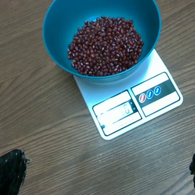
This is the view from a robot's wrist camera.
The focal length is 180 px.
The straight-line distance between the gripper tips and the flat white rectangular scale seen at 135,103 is 0.207 metres.
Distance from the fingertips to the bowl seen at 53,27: 0.240 metres.
